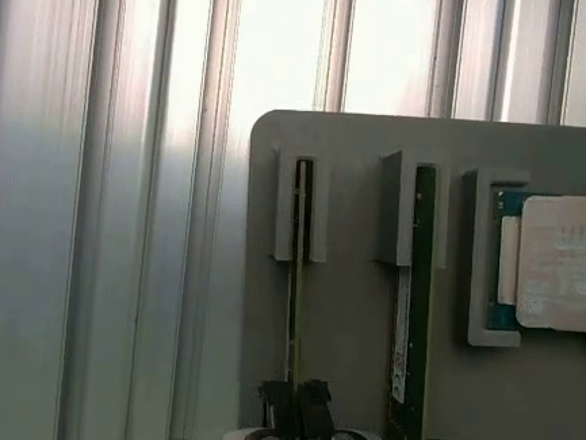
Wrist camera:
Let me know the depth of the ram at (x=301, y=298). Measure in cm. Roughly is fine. 17 cm
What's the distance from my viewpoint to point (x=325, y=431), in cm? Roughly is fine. 11 cm
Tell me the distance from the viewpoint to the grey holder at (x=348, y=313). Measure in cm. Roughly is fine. 18 cm
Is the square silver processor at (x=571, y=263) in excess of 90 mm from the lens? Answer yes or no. yes
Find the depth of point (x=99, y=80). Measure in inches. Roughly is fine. 7 in
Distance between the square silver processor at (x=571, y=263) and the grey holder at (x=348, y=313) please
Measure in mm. 73 mm
